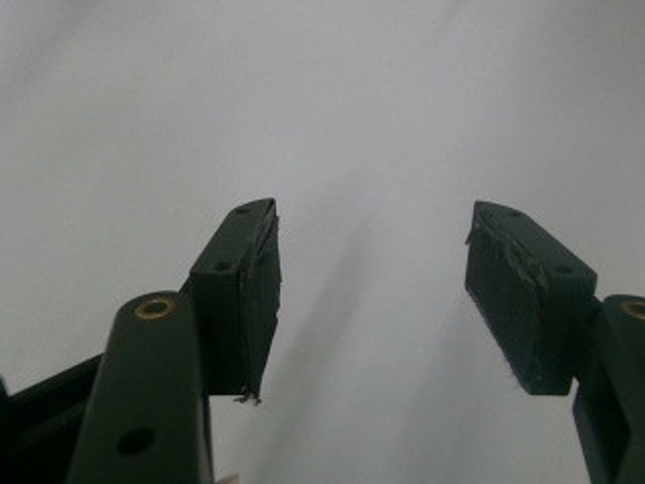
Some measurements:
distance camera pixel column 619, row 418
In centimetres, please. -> 6.4
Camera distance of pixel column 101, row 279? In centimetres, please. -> 15.7
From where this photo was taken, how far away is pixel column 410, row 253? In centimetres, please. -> 16.5
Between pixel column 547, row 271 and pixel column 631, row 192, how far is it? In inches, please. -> 5.5
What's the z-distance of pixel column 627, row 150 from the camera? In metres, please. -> 0.182
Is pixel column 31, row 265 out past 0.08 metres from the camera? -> yes
